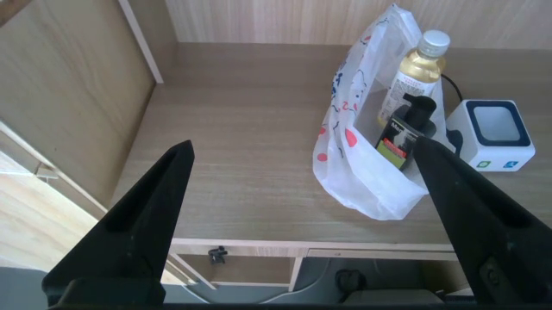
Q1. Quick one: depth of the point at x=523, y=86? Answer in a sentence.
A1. It's about 58.7 cm away.

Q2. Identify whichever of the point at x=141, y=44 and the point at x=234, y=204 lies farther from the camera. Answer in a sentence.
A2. The point at x=141, y=44 lies farther out.

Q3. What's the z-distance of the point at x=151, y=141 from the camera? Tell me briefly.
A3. 50.6 cm from the camera.

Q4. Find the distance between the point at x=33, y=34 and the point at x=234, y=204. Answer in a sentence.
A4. They're about 31.4 cm apart.

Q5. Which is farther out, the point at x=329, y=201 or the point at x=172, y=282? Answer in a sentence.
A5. The point at x=172, y=282, it's more distant.

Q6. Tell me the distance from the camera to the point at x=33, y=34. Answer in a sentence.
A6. I'd estimate 32.2 cm.

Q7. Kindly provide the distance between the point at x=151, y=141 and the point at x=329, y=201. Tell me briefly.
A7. Roughly 31.7 cm.

